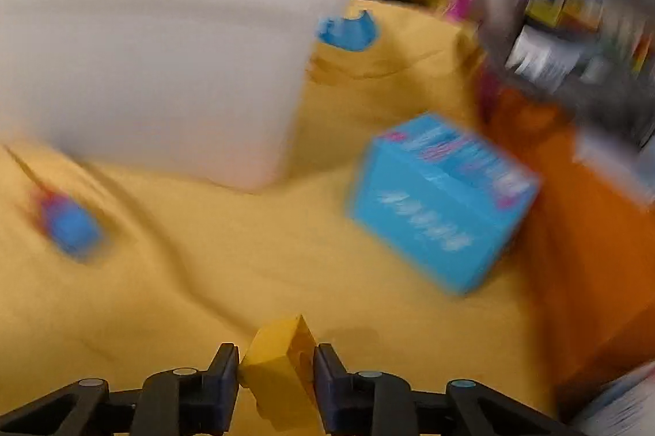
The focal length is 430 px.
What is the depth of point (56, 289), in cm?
20.1
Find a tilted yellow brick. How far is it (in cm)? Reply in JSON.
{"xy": [278, 389], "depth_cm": 12.4}
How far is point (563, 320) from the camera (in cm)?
20.3
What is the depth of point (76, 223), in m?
0.215
